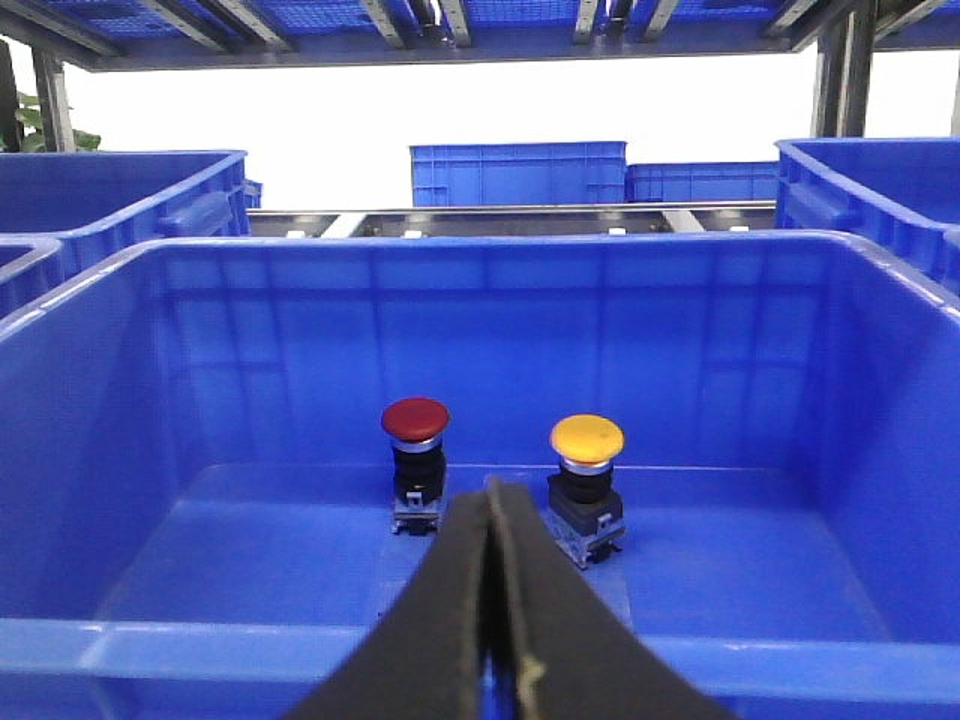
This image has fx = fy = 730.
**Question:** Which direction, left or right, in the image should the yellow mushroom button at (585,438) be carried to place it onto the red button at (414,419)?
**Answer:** left

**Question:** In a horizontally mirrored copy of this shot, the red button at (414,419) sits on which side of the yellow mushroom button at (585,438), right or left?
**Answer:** right

